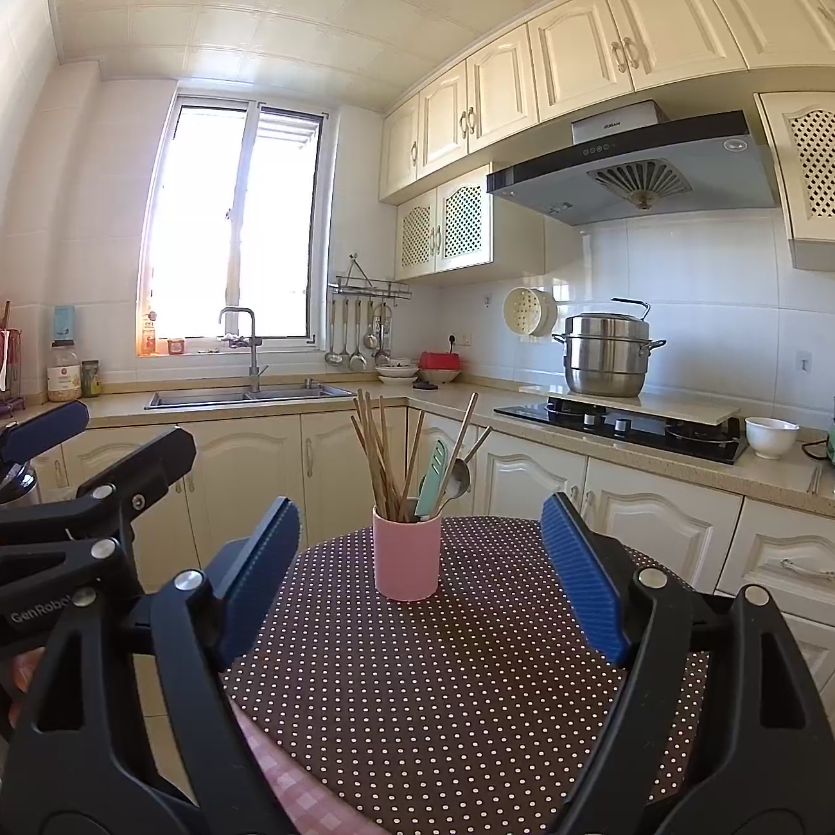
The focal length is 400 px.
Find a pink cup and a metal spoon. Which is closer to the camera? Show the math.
Pink cup: pixel (405, 549), depth ≈ 42.1 cm
Metal spoon: pixel (359, 363), depth ≈ 200.6 cm
Depths: 42.1 < 200.6
Answer: pink cup
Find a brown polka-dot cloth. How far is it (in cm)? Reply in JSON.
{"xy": [455, 711], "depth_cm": 25.7}
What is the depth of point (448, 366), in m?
2.063
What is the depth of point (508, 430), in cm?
111.4
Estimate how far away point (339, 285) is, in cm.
191.2
